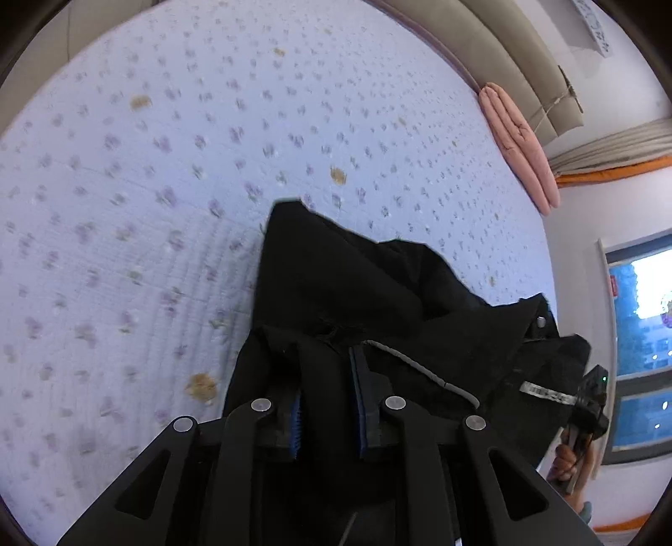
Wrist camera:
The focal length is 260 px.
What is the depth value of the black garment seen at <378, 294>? 17.7 cm
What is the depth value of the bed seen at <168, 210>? 16.6 cm
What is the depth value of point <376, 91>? 36.1 cm
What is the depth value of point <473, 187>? 48.1 cm
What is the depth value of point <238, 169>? 20.4 cm
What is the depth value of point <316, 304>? 17.4 cm
